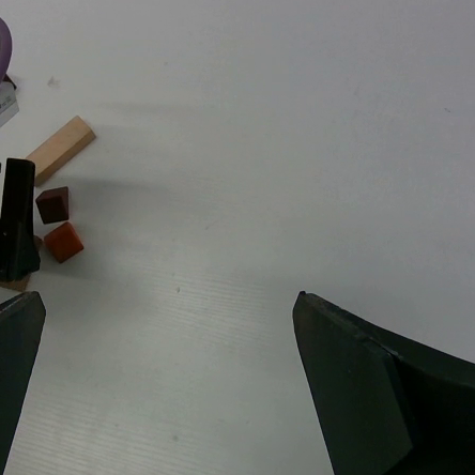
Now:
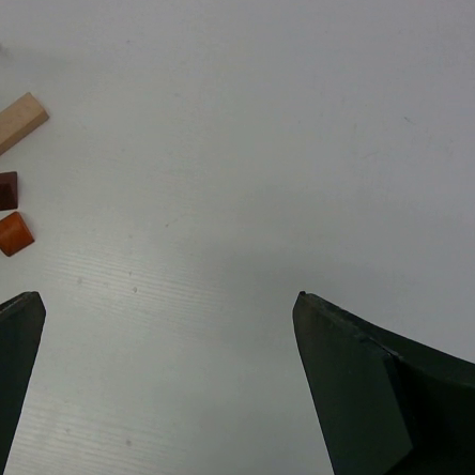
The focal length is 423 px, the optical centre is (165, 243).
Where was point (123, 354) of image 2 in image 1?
[168, 351]
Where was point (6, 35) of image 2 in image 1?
[58, 69]
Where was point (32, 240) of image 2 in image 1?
[82, 247]
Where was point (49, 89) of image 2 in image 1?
[96, 111]
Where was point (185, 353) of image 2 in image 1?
[228, 350]
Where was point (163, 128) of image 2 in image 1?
[200, 138]
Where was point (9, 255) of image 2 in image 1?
[61, 261]
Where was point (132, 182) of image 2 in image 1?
[172, 189]
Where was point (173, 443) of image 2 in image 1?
[219, 439]
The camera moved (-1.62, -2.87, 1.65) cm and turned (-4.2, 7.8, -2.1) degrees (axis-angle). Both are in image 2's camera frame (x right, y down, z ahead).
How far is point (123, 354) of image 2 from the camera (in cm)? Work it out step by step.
In image 1: (168, 351)
Lens distortion: small
Without the rotation = (168, 351) rotated by (4.2, -7.8, 2.1) degrees = (107, 318)
Disparity in y = 318 - 354 = -36 px
Pixels from centre = 318 - 243 = 75 px
Depth = (focal length × move down - pixels from centre × move ahead) / disparity = (423 × (-2.87) - 75 × 1.65) / (-36) = (-1214.01 - 123.75) / (-36) = -1337.76 / (-36) = 37.2 cm
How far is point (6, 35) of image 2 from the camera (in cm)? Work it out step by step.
In image 1: (58, 69)
Lens distortion: small
Without the rotation = (58, 69) rotated by (4.2, -7.8, 2.1) degrees = (-3, 17)
Disparity in y = 17 - 35 = -18 px
Pixels from centre = 17 - 243 = -226 px
Depth = (focal length × move down - pixels from centre × move ahead) / disparity = (423 × (-2.87) - (-226) × 1.65) / (-18) = (-1214.01 - (-372.9)) / (-18) = -841.11 / (-18) = 46.7 cm
